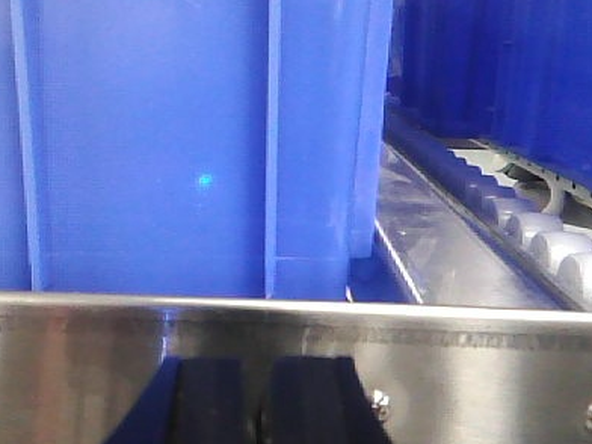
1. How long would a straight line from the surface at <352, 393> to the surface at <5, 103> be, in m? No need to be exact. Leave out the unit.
0.15
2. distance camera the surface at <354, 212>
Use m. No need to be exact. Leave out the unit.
0.24
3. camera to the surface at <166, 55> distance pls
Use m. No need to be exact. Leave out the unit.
0.21
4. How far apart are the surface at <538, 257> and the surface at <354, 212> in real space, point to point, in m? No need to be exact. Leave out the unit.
0.12
